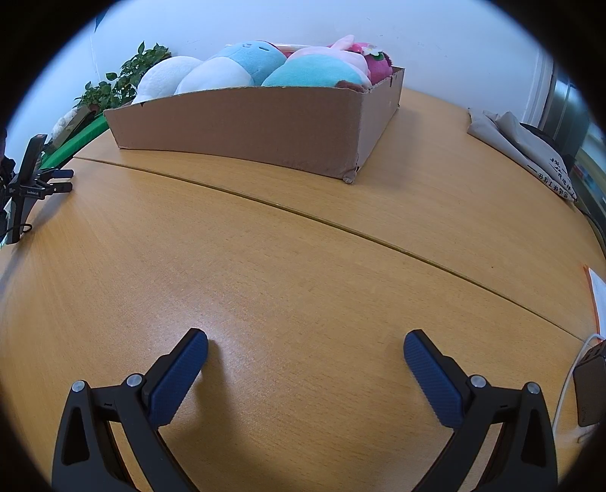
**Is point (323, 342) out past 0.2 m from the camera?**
Nope.

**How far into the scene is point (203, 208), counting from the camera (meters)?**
0.176 m.

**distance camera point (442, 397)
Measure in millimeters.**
64 mm.

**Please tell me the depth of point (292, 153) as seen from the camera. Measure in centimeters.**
18.2 cm.

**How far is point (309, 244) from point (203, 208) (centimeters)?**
9.6 cm.

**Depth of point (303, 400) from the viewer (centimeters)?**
9.6 cm.

